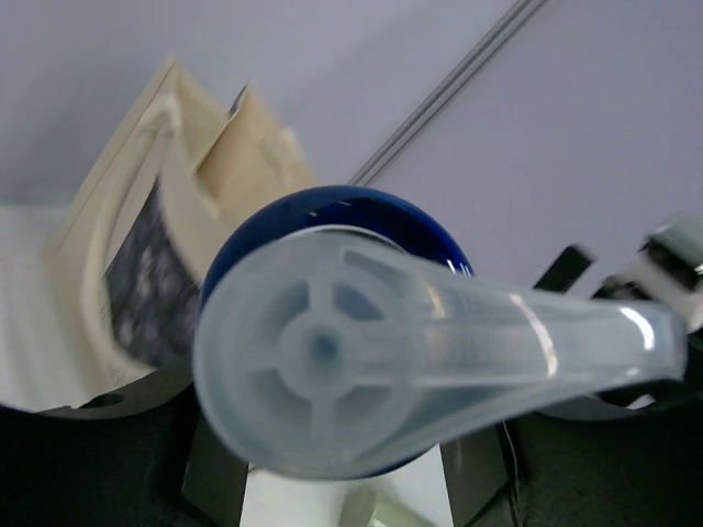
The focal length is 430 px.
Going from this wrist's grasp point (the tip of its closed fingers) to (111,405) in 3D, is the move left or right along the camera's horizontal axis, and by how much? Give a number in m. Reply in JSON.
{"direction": "left", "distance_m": 0.017}

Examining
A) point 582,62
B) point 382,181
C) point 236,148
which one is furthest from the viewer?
point 382,181

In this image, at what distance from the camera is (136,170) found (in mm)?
379

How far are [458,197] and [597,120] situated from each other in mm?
270

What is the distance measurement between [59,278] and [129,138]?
210 mm

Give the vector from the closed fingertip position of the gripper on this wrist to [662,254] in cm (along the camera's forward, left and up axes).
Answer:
(13.7, -21.1, 2.8)

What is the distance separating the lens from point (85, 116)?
0.510 metres

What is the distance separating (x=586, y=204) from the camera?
28.57 inches

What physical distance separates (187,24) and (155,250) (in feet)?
0.898

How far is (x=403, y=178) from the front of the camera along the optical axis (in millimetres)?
934

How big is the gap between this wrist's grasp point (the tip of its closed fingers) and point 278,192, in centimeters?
33.6

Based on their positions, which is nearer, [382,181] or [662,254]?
[662,254]

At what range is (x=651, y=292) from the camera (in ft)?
0.985

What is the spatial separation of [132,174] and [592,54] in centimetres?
72.8

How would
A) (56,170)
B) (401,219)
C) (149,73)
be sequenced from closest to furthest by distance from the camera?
(401,219), (149,73), (56,170)

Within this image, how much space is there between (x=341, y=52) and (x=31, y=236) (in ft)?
1.605

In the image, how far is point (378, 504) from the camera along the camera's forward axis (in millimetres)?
554

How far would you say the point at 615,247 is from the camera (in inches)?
27.75

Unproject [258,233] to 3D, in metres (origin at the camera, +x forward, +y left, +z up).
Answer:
(0.097, 0.021, 0.008)

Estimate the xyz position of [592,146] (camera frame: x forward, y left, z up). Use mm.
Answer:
(713, -403, 204)

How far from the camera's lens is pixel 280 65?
1.959ft

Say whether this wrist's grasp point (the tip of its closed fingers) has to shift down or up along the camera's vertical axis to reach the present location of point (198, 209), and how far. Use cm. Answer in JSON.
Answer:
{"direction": "up", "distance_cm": 6.7}

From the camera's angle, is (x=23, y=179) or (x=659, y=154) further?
(x=659, y=154)

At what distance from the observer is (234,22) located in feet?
1.655

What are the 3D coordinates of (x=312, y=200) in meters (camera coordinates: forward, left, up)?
(0.098, 0.009, 0.015)

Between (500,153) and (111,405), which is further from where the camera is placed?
(500,153)

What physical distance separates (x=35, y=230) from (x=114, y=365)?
0.239 metres
